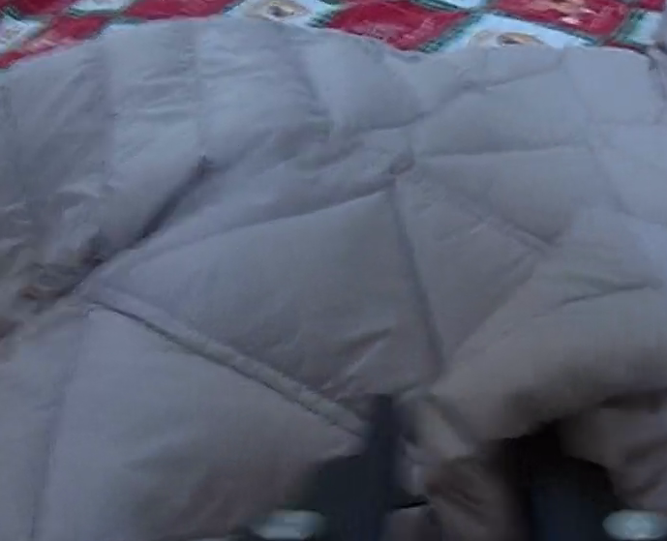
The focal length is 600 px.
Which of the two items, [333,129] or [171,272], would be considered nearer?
[171,272]

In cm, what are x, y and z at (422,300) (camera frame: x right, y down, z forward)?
(2.4, 0.8, 16.0)

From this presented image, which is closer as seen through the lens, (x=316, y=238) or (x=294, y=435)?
(x=294, y=435)

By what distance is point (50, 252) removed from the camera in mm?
219

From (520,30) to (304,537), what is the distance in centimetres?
38.3

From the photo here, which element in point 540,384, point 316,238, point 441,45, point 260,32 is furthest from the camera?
point 441,45

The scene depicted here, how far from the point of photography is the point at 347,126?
222mm

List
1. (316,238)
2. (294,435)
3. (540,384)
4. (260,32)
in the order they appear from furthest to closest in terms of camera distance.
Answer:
(260,32)
(316,238)
(294,435)
(540,384)

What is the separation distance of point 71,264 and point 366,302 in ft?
0.405

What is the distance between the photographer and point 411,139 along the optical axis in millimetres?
229

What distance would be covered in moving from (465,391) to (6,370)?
140 millimetres

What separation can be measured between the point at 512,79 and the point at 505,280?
152 mm

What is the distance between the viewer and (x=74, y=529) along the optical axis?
11.5cm

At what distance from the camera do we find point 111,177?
21.9 centimetres

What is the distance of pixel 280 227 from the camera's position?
0.588ft

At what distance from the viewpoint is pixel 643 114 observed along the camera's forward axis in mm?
252

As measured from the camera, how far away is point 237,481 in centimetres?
12.3

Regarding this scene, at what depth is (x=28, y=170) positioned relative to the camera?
23.6 centimetres

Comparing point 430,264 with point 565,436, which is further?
point 430,264

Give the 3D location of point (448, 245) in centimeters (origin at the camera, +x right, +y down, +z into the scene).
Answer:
(3.5, -0.8, 17.6)

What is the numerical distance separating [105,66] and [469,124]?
16.9 centimetres

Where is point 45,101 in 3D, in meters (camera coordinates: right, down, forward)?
(-0.138, -0.076, 0.246)
